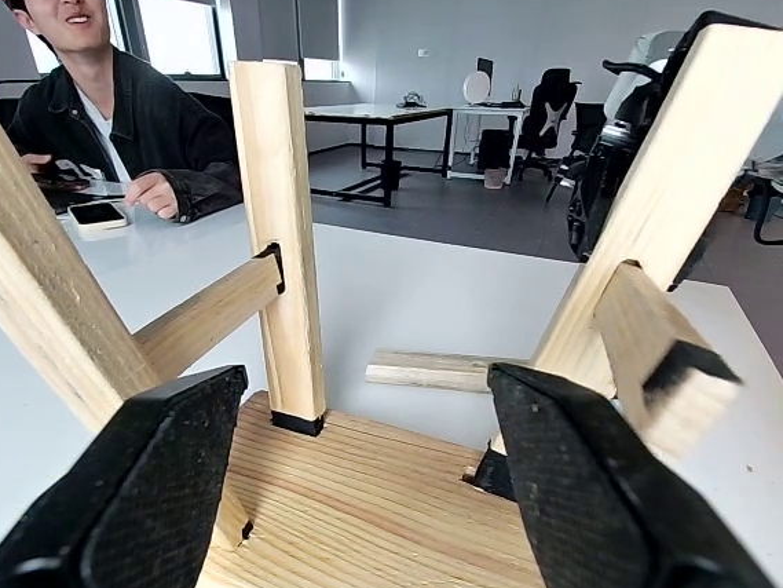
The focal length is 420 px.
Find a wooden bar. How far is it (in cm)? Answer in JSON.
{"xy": [267, 90], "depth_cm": 19.9}
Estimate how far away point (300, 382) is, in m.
0.270
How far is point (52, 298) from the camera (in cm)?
11.9
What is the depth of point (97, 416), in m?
0.140
